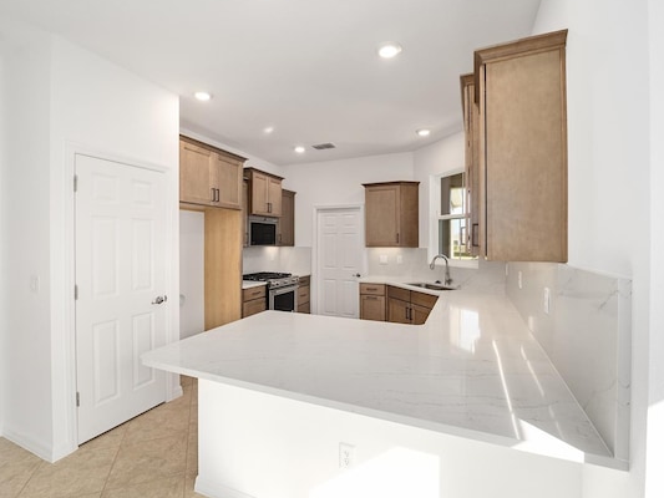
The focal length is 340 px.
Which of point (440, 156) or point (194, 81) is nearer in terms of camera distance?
point (194, 81)

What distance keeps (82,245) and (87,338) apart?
635mm

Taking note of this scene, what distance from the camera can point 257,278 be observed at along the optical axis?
15.7 ft

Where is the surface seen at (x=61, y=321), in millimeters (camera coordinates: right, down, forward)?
(-1750, 471, 2179)

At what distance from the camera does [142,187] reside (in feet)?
8.76

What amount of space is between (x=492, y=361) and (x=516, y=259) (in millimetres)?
472

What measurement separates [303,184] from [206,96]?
282 cm

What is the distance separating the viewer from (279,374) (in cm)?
134

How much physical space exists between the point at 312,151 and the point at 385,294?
2.31 metres

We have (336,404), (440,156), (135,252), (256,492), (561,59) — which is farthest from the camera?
(440,156)

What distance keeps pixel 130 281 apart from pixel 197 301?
151 centimetres

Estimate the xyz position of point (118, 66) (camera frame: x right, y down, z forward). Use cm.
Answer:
(-157, -135, 248)

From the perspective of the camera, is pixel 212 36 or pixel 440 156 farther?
pixel 440 156

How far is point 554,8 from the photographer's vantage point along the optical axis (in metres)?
1.55

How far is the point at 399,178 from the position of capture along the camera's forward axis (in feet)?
16.6

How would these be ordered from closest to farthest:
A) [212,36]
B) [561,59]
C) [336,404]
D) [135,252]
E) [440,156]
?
[336,404] → [561,59] → [212,36] → [135,252] → [440,156]

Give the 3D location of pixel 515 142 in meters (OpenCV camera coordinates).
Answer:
(0.74, -0.43, 1.37)

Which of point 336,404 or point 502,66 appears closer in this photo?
point 336,404

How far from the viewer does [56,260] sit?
2147 millimetres

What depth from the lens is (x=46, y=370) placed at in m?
2.17

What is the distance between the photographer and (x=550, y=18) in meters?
1.63

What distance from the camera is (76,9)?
6.14 ft

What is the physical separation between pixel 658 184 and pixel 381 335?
1.38 m
